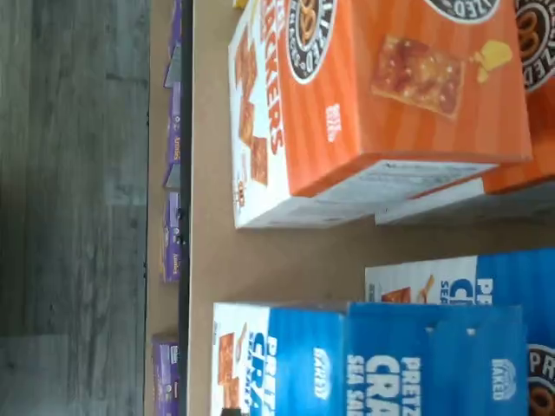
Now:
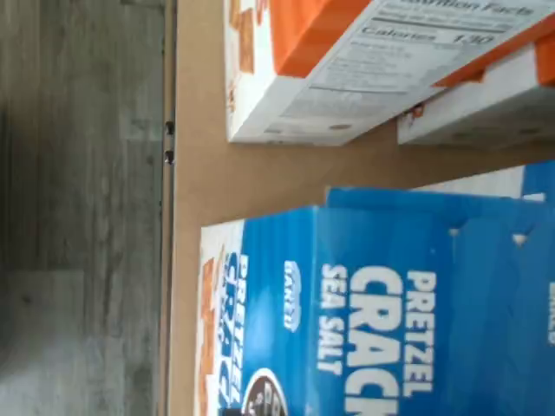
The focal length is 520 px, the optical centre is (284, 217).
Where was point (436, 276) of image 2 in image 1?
[420, 359]
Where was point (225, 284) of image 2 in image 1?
[251, 358]
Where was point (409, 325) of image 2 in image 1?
[404, 393]
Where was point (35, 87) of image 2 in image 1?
[23, 158]
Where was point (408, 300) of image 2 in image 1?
[403, 376]
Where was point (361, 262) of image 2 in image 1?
[372, 352]
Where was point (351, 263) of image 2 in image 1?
[366, 353]
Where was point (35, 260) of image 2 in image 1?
[21, 325]
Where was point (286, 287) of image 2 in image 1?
[316, 366]
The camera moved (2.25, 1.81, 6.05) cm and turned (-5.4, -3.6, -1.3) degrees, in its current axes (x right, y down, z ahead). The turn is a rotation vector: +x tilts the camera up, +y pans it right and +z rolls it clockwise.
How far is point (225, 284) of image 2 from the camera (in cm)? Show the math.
Same point in image 1: (251, 358)
Lens distortion: small
With the camera's turn undone = (251, 358) rotated by (5.4, 3.6, 1.3) degrees = (282, 306)
Disparity in x = 282 - 225 = 57 px
Pixels from centre = 282 - 284 = -2 px
Depth = (focal length * move right - pixels from centre * move ahead) / disparity = (520 * 2.25 - (-2) * 6.05) / 57 = (1170 - (-12.1)) / 57 = 1182.1 / 57 = 20.7 cm
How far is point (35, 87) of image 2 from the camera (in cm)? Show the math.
Same point in image 1: (23, 158)
Lens distortion: small
With the camera's turn undone = (23, 158) rotated by (5.4, 3.6, 1.3) degrees = (61, 105)
Disparity in x = 61 - 35 = 26 px
Pixels from centre = 61 - 284 = -223 px
Depth = (focal length * move right - pixels from centre * move ahead) / disparity = (520 * 2.25 - (-223) * 6.05) / 26 = (1170 - (-1349.15)) / 26 = 2519.15 / 26 = 96.9 cm
